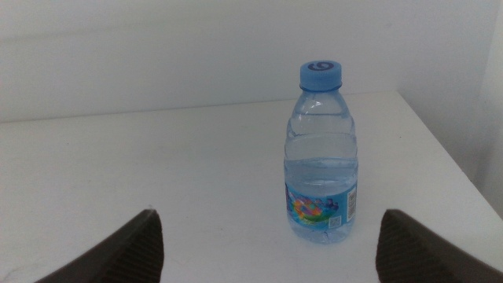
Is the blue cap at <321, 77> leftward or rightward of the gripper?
right
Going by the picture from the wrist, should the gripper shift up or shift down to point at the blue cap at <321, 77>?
up
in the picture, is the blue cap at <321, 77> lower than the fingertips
no
